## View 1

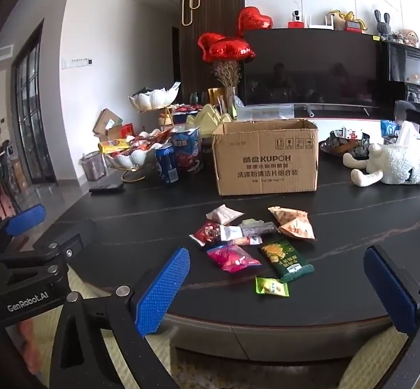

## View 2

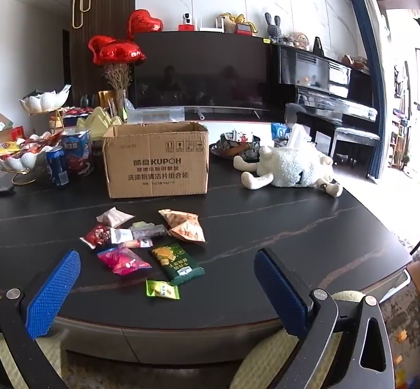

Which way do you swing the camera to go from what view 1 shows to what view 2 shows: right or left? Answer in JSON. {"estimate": "right"}
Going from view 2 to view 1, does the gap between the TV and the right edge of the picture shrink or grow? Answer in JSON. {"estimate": "shrink"}
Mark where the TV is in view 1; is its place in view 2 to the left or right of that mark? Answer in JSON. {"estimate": "left"}
